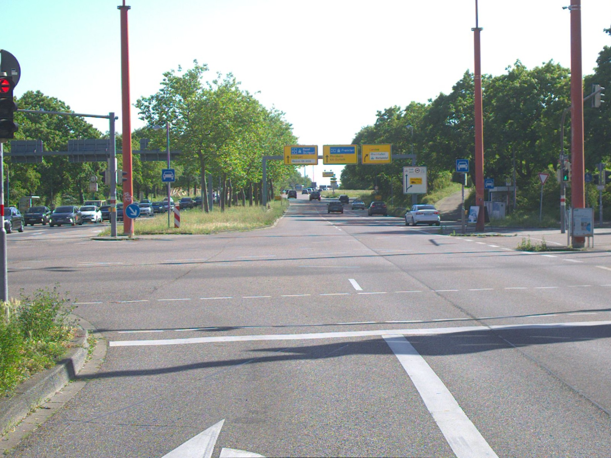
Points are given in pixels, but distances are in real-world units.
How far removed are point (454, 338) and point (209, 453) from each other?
23.8ft

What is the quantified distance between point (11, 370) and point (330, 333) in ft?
21.0

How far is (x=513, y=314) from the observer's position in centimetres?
1814

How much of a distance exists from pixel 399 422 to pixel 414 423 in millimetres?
109

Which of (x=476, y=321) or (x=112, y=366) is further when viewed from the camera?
(x=476, y=321)

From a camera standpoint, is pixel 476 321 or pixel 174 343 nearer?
pixel 174 343

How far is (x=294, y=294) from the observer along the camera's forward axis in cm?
2186

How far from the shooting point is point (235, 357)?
42.3 ft

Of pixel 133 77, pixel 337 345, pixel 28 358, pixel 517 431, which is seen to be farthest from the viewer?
pixel 133 77

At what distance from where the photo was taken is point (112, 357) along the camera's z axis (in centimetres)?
1283

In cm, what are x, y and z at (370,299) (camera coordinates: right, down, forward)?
(104, 112, 2096)

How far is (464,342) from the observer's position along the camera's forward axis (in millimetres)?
14342

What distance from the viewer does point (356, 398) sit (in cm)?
1022

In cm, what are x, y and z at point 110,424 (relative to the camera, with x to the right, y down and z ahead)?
(-135, 135, 906)

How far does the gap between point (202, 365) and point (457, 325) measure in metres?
5.16

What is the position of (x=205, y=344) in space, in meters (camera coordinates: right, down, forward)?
(-1.08, 1.24, 14.15)

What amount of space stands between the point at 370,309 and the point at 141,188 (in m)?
40.3

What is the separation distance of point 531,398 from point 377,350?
3323mm

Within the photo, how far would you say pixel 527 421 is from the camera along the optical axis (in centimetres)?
925

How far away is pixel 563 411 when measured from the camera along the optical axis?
31.7ft

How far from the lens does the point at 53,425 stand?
895 cm

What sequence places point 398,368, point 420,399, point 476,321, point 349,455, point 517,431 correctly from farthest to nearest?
point 476,321 → point 398,368 → point 420,399 → point 517,431 → point 349,455

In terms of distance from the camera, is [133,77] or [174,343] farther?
[133,77]
